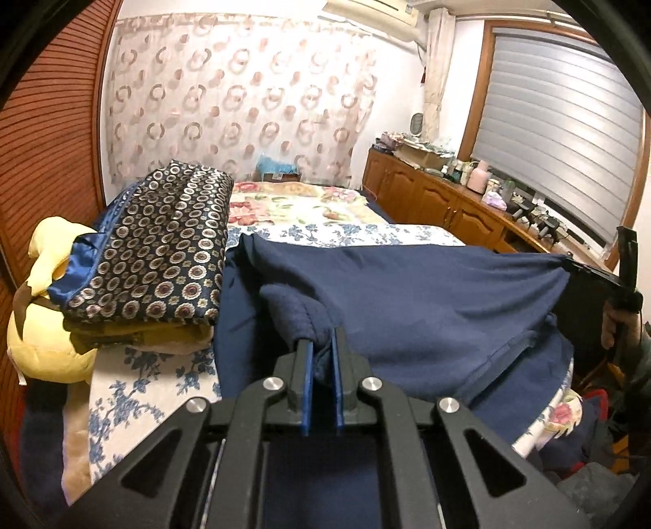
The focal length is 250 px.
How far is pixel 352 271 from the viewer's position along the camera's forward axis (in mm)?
285

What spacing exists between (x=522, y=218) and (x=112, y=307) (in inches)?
69.05

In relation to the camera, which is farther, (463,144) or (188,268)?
(463,144)

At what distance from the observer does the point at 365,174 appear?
7.638ft

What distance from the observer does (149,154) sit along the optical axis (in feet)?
4.85

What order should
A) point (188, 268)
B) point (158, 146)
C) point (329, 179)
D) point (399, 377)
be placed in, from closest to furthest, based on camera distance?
point (399, 377)
point (188, 268)
point (158, 146)
point (329, 179)

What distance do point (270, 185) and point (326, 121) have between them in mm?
995

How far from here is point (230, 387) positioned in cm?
17.9

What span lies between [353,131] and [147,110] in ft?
5.83

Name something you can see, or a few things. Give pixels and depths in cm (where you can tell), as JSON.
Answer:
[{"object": "blue-flowered sheet", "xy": [134, 391], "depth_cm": 15.0}, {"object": "yellow plush toy", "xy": [45, 326]}]

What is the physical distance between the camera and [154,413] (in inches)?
5.58

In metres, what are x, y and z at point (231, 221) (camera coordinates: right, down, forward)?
(-0.386, -0.205, 0.984)

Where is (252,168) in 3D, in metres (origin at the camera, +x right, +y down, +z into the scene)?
(-0.595, -0.863, 1.926)

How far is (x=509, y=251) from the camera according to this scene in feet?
3.58

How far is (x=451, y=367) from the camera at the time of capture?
15.5 cm

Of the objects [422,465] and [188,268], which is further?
[188,268]

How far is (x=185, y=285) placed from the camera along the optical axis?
0.18 metres

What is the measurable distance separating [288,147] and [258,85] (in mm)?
623
